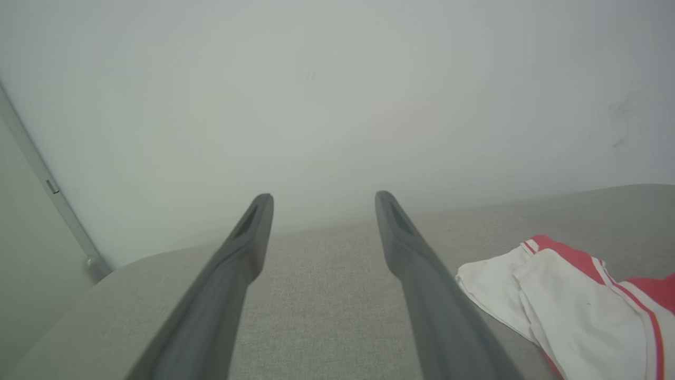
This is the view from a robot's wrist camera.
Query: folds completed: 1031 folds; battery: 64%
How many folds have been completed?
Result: 1031 folds
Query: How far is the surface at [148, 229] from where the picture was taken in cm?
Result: 66.0cm
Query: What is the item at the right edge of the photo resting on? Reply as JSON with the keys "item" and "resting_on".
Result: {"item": "red and white fabric", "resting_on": "grey surface"}
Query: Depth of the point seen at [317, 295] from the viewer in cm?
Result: 31.4cm
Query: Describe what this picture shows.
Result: Two dark gripper fingers reach over a grey surface in front of a pale wall, with a crumpled red and white piece of fabric lying at the right.
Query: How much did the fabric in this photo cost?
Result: Can't tell from the photo.
